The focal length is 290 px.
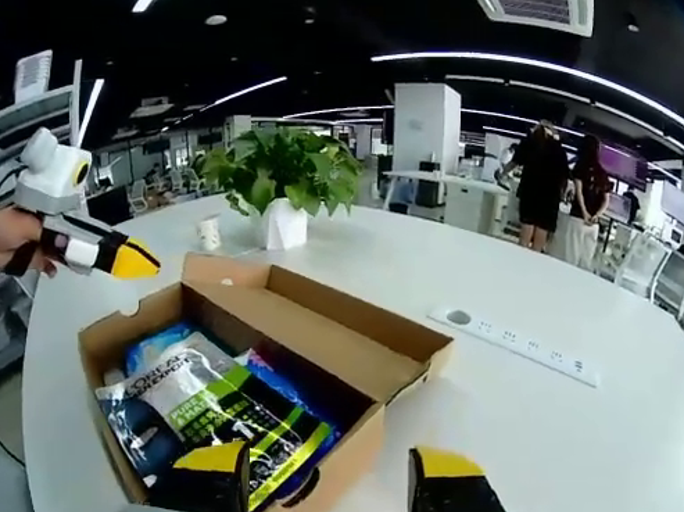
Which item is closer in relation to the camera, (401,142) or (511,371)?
(511,371)

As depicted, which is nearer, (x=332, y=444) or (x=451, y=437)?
(x=332, y=444)

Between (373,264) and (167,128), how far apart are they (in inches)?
273.24

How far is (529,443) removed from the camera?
20.3 centimetres

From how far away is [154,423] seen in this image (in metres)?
0.147

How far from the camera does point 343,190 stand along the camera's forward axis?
628 mm

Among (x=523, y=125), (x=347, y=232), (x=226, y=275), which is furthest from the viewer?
(x=523, y=125)

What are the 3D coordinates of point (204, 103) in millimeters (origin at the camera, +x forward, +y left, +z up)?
(5361, 2900, 3532)

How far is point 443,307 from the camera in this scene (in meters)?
0.453

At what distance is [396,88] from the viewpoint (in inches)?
199.44

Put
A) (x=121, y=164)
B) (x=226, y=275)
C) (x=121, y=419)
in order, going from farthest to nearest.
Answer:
1. (x=121, y=164)
2. (x=226, y=275)
3. (x=121, y=419)

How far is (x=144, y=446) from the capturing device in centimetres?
13.0

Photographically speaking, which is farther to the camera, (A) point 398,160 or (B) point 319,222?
(A) point 398,160

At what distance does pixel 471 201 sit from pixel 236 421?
10.401 ft

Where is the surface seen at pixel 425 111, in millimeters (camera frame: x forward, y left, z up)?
(4966, -1574, 2804)

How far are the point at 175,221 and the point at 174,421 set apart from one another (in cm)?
114.5

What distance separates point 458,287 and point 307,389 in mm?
406

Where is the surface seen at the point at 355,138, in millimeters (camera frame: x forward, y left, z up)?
(6233, -330, 2674)

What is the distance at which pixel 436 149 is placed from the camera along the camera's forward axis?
5062 millimetres

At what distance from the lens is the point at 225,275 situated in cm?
38.8

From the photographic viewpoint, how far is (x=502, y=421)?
0.771 ft

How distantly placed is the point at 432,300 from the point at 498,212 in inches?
122.58

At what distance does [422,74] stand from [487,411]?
5.777 metres
